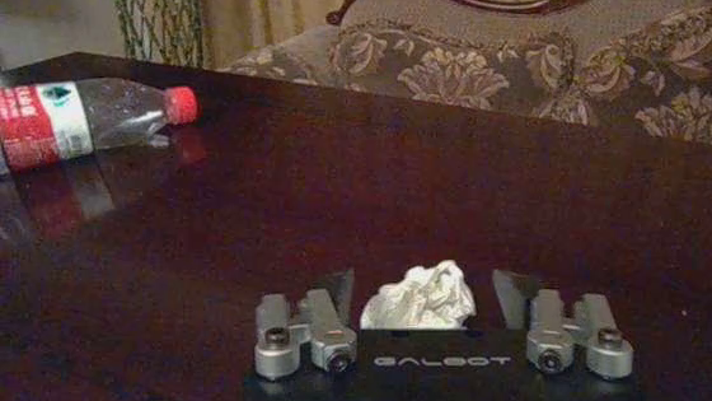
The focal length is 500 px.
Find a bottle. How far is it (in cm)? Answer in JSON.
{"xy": [52, 122], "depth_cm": 36.8}
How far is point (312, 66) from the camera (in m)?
1.486
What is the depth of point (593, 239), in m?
0.310
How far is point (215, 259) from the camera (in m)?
0.292
